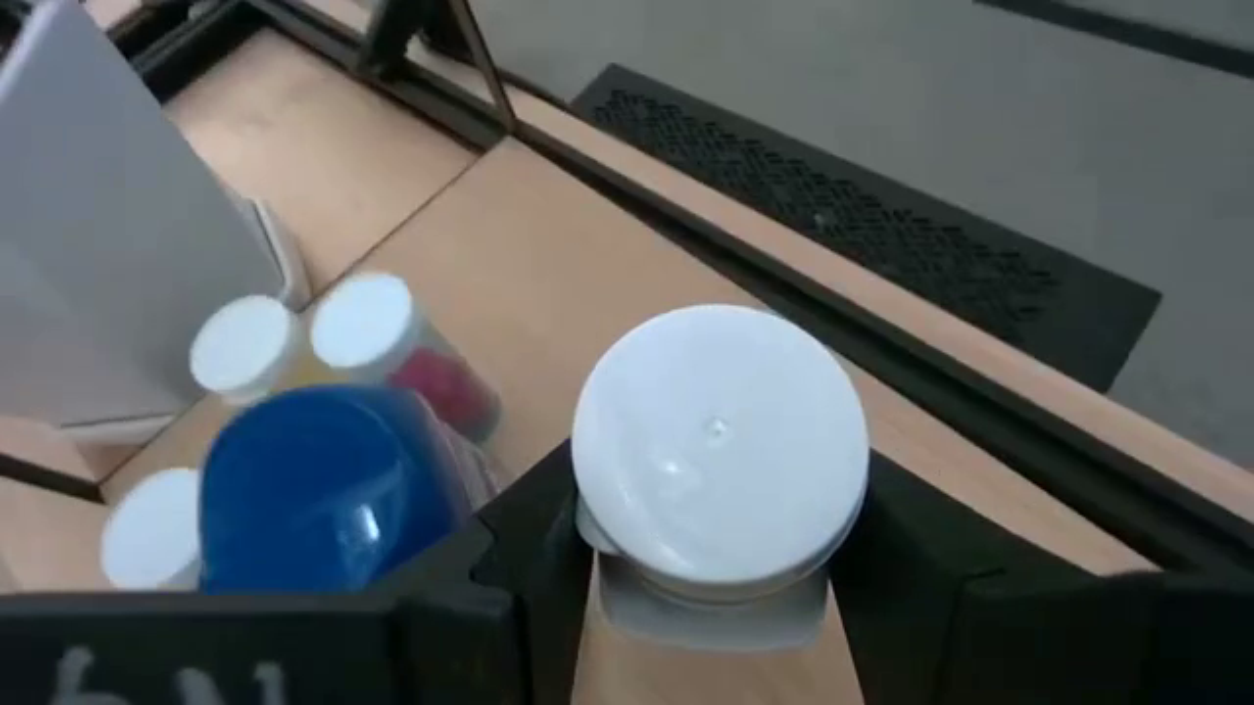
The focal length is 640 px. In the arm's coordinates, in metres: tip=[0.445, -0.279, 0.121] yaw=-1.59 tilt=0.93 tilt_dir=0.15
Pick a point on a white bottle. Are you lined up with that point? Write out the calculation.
White bottle: at (720, 449)
Spot straight below the gripper: (694, 462)
Gap right in the picture ≈ 0.006 m
Gap up in the picture ≈ -0.009 m (as if seen from straight overhead; perspective puts the point's pixel above the landing spot)
Picture right, in the arm's axes = (cos(yaw), sin(yaw)) = (cos(-1.59), sin(-1.59)) = (-0.019, -1.000)
Picture up, in the arm's axes = (-sin(yaw), cos(yaw)) = (1.000, -0.019)
Move = gap right × picture right + gap up × picture up = 0.006 × (-0.019, -1.000) + (-0.009) × (1.000, -0.019) = (-0.009, -0.006) m
Goal = tip + move = (0.445, -0.279) + (-0.009, -0.006) = (0.436, -0.285) m
Distance to move = √((-0.009)² + (-0.006)²) = 0.011 m
Lined up (within 0.02 m)? 0.011 < 0.02, so yes
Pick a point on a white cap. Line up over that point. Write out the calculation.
White cap: at (245, 345)
Spot straight below the gripper: (694, 462)
Gap right in the picture ≈ -0.109 m
Gap up in the picture ≈ 0.042 m
Picture right, in the arm's axes = (cos(yaw), sin(yaw)) = (cos(-1.59), sin(-1.59)) = (-0.019, -1.000)
Picture up, in the arm's axes = (-sin(yaw), cos(yaw)) = (1.000, -0.019)
Move = gap right × picture right + gap up × picture up = -0.109 × (-0.019, -1.000) + 0.042 × (1.000, -0.019) = (0.044, 0.108) m
Goal = tip + move = (0.445, -0.279) + (0.044, 0.108) = (0.489, -0.171) m
Distance to move = √(0.044² + 0.108²) = 0.117 m
Lined up already (within 0.02 m)? 0.117 ≥ 0.02, so no
